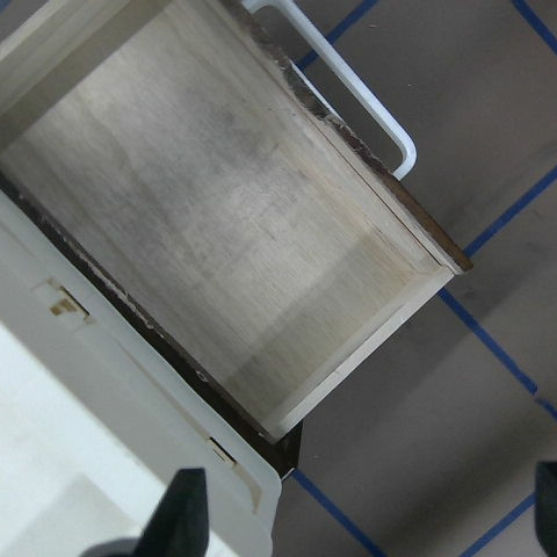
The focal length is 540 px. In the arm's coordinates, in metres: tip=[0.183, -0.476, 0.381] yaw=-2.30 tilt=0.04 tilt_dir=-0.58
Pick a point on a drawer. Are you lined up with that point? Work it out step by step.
Drawer: at (222, 232)
Where the gripper would land: (345, 333)
Gap right in the picture ≈ -0.095 m
Gap up in the picture ≈ 0.081 m
Picture right, in the arm's axes = (cos(yaw), sin(yaw)) = (cos(-2.30), sin(-2.30)) = (-0.666, -0.746)
Picture up, in the arm's axes = (-sin(yaw), cos(yaw)) = (0.746, -0.666)
Move = gap right * picture right + gap up * picture up = -0.095 * (-0.666, -0.746) + 0.081 * (0.746, -0.666) = (0.124, 0.017) m
Goal = tip + move = (0.183, -0.476) + (0.124, 0.017) = (0.307, -0.459) m
Length of the move = sqrt(0.124^2 + 0.017^2) = 0.125 m
Lined up (within 0.02 m)? 0.125 >= 0.02, so no
